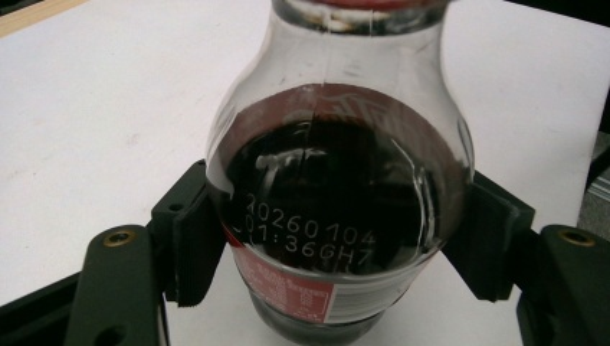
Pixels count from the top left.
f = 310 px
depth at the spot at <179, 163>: 0.22 m
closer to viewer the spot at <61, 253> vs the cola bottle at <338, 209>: the cola bottle at <338, 209>
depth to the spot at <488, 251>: 0.08 m
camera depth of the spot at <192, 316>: 0.16 m
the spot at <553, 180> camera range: 0.21 m
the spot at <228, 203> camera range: 0.08 m
